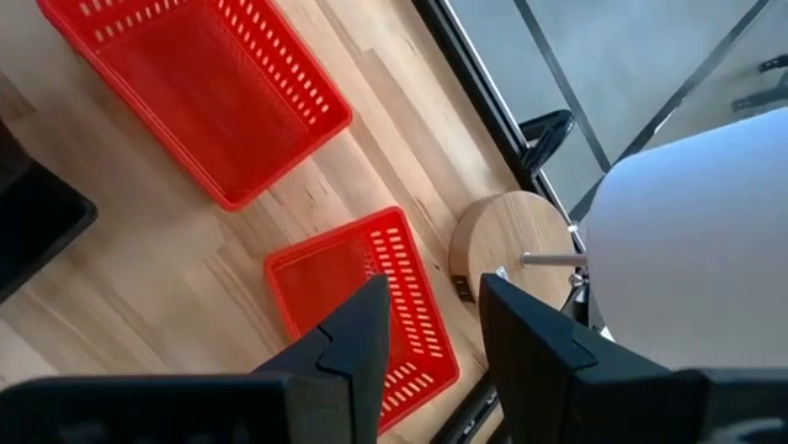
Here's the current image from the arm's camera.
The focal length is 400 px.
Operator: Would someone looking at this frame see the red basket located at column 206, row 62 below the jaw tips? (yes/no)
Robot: no
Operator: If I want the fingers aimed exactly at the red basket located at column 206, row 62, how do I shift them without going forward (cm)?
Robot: left by 15.9 cm, up by 6.4 cm
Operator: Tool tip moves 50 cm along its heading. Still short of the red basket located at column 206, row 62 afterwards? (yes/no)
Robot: no
